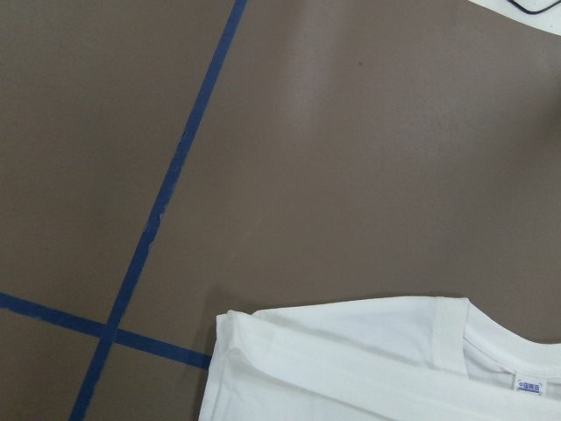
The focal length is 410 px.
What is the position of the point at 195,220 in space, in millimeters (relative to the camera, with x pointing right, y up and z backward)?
(-67, -6, -318)

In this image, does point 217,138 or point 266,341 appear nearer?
point 266,341

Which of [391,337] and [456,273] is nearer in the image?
[391,337]

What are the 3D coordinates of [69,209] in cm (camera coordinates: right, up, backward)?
(-15.7, 0.3, -30.4)

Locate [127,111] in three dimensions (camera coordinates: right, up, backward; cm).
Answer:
(-12.3, 8.1, -32.7)

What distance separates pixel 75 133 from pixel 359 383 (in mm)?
291

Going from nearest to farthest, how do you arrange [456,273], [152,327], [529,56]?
[152,327] → [456,273] → [529,56]

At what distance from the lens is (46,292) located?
0.29 meters

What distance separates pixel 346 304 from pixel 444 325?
0.09 metres

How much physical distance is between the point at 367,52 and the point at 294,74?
0.07m

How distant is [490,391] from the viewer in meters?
0.33

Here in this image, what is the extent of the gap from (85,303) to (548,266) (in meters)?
0.39

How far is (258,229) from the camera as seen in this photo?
0.33 metres

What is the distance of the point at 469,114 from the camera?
38.3cm

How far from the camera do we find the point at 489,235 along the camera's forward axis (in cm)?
36.0

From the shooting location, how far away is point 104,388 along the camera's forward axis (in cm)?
28.3

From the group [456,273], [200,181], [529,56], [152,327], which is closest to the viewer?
[152,327]

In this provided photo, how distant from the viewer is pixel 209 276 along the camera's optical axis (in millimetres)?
311

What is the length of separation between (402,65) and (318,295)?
227 mm

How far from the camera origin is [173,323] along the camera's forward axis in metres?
0.30

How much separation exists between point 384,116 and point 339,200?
91 millimetres

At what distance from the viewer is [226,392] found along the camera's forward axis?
29.6cm

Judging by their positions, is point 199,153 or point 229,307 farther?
point 199,153
